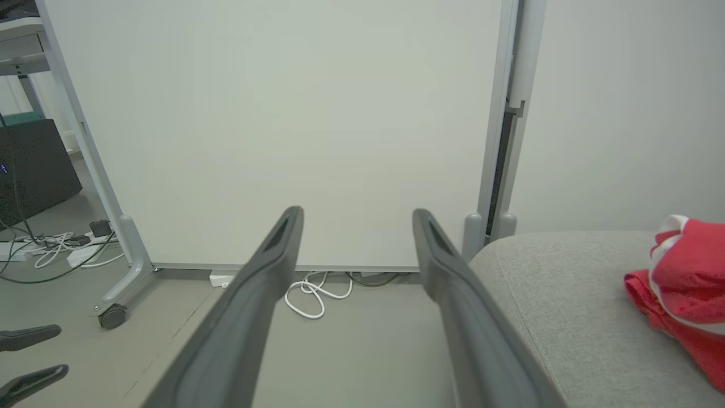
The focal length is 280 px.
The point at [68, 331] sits 707 mm from the camera.
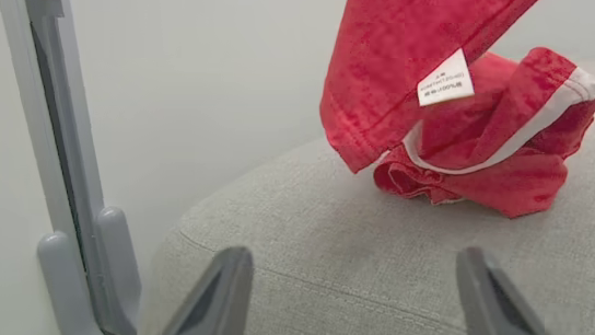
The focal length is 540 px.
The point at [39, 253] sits 632 mm from the camera.
